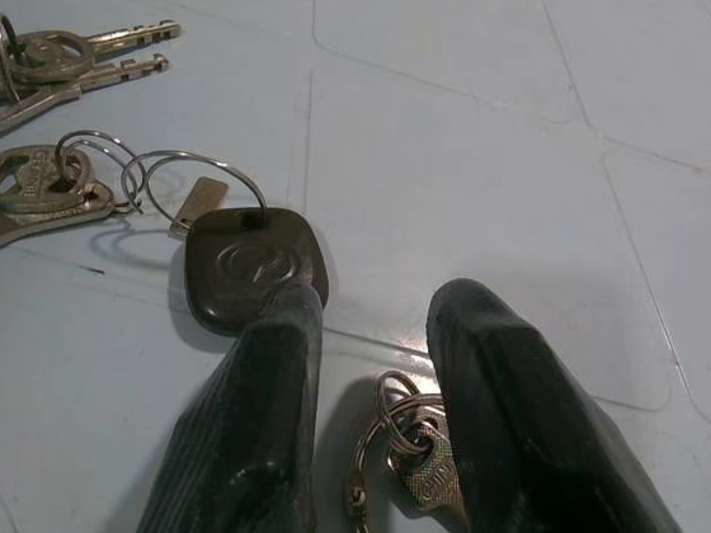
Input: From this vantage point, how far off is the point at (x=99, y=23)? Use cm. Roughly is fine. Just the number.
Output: 16
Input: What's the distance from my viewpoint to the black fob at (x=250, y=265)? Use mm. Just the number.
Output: 119
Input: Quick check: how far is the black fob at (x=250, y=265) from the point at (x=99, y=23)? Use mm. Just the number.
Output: 103
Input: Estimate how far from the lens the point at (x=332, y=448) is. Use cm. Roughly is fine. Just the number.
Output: 11
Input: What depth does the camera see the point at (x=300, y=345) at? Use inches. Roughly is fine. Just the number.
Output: 3
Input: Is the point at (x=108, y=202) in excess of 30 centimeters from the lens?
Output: no
